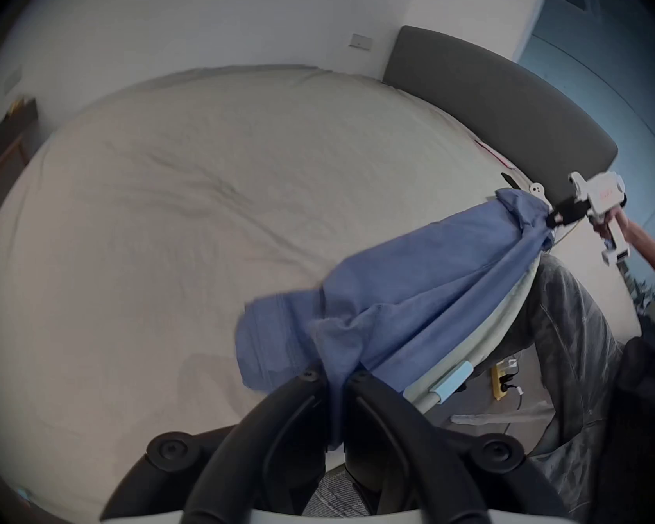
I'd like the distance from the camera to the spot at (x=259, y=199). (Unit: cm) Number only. 25.7
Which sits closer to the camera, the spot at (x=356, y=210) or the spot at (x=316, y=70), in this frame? spot at (x=356, y=210)
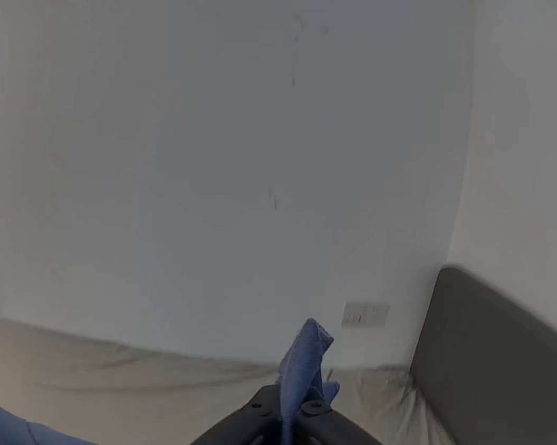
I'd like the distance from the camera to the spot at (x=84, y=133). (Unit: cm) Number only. 92.5
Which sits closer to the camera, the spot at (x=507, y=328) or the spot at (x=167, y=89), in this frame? spot at (x=507, y=328)
